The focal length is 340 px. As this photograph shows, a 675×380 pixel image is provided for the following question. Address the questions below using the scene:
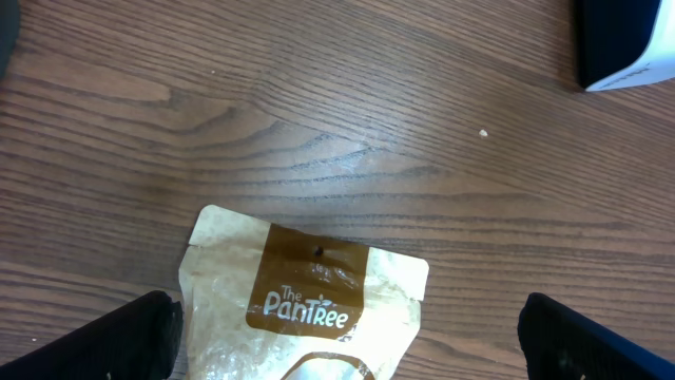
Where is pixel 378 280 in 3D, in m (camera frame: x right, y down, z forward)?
(0.026, 0.060, 0.231)

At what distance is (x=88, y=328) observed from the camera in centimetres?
7.1

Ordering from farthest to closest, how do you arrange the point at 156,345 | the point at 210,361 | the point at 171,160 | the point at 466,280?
the point at 466,280 → the point at 171,160 → the point at 210,361 → the point at 156,345

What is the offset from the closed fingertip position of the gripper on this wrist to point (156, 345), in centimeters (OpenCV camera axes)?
(-4.5, 0.6, -0.9)

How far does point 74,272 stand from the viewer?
0.204 metres

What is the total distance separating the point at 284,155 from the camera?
0.746 feet

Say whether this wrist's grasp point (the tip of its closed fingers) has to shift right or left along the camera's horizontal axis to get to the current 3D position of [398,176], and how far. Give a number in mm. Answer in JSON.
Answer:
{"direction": "right", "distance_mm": 43}

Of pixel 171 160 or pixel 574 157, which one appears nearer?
pixel 171 160

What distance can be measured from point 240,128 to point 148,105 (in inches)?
2.22

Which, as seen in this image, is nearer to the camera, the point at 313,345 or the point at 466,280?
the point at 313,345

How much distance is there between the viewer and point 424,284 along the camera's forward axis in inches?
9.41

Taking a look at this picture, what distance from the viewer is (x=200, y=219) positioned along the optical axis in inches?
8.52

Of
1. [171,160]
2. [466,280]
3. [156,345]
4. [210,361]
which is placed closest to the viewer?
[156,345]

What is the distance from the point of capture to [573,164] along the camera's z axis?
0.277 m

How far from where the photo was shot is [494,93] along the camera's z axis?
25.8 centimetres

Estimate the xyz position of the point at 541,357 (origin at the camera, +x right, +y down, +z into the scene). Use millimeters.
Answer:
(50, 41, 84)

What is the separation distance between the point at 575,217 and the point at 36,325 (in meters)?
0.386

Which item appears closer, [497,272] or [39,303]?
[39,303]

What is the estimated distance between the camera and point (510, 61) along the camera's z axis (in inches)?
10.23

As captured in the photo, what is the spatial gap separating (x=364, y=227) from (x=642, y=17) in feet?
0.725

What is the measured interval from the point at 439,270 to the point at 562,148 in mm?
142

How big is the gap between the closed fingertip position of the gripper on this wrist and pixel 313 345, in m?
0.128

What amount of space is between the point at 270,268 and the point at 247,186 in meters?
0.055

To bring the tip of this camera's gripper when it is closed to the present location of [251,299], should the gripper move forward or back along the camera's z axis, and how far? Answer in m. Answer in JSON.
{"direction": "forward", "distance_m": 0.104}

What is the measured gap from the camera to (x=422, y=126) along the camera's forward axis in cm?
24.7

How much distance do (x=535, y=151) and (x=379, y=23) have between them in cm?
15.6

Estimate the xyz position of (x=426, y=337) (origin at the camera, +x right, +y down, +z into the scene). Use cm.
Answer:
(6.6, 11.0, 25.6)
